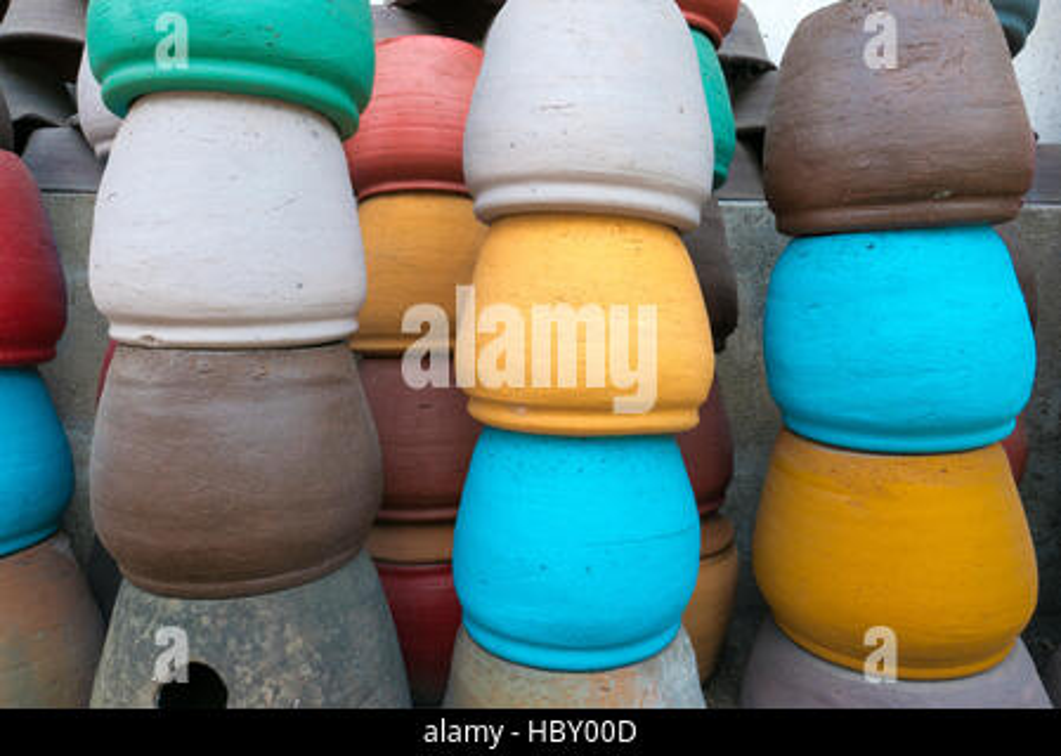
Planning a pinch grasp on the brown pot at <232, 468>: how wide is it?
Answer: roughly 23.8 centimeters
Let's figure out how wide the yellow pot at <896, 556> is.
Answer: About 21.9 centimeters, judging by the image.
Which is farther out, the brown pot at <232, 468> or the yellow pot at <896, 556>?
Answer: Probably the yellow pot.
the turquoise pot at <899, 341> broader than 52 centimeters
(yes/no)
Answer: no
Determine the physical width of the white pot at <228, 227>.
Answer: Looks like 22.4 centimeters.
